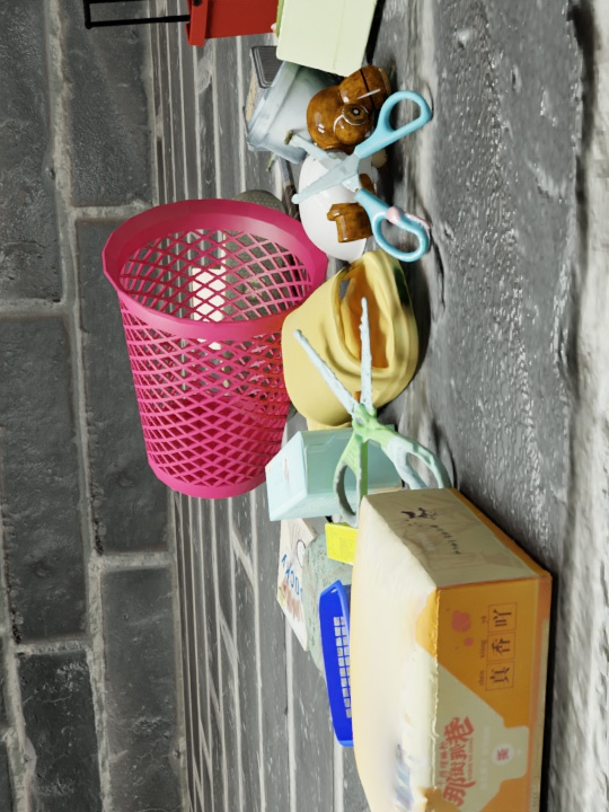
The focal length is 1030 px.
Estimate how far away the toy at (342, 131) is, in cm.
73.8
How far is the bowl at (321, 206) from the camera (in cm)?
83.9
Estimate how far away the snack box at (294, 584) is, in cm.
104.2
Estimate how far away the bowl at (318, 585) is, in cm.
91.2
